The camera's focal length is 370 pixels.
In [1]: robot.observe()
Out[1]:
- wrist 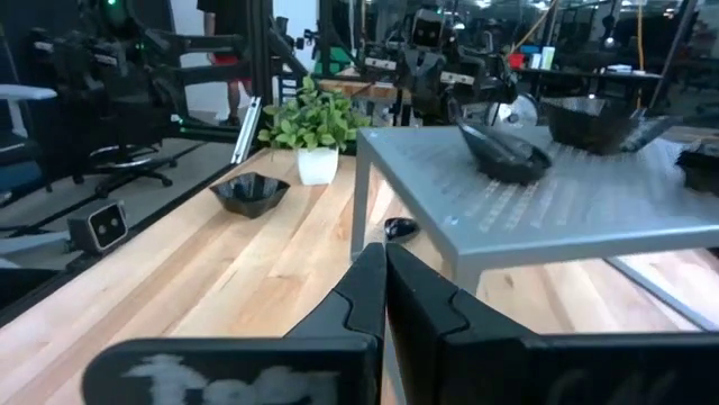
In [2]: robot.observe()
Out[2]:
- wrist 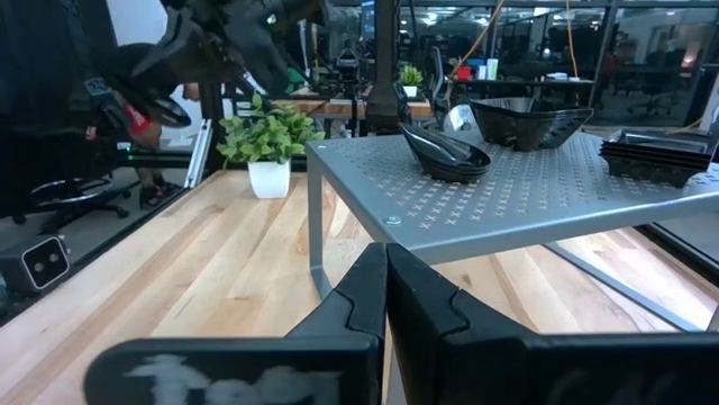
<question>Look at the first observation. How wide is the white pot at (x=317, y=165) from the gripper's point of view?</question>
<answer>0.064 m.</answer>
